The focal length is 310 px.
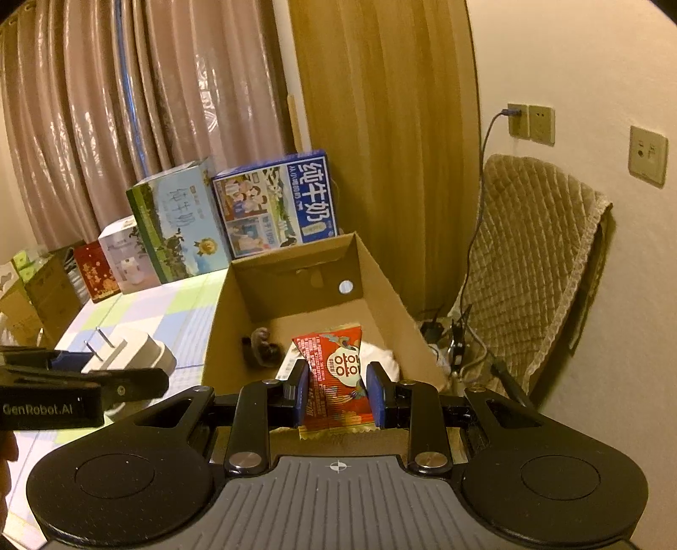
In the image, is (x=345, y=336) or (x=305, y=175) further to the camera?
(x=305, y=175)

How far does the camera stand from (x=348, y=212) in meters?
0.87

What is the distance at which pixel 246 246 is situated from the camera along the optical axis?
30.86 inches

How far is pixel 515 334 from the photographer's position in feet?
2.33

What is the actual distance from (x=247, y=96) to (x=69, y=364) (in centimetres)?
157.9

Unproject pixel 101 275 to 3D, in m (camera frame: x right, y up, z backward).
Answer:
(-0.655, 0.046, -0.709)

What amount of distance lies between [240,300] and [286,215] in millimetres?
316

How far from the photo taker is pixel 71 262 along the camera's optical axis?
4.143 feet

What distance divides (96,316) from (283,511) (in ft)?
2.93

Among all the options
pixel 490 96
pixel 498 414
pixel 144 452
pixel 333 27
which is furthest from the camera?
pixel 490 96

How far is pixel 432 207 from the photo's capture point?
90.3cm

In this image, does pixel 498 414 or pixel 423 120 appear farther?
pixel 423 120

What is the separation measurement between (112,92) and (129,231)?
1.20 m

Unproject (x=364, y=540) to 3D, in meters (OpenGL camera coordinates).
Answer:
(0.004, -0.038, -0.038)

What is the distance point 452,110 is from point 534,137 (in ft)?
0.87

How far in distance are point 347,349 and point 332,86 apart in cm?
75.8

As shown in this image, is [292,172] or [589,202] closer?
[589,202]

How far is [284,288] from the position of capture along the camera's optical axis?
0.54m

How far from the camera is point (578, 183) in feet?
1.50

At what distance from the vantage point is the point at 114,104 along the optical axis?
114.0 cm

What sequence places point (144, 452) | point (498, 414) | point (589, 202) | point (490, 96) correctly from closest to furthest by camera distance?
point (144, 452)
point (498, 414)
point (589, 202)
point (490, 96)

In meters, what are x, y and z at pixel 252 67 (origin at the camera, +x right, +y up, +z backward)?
(-0.411, 1.103, -1.235)

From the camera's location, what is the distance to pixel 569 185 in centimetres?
47.3
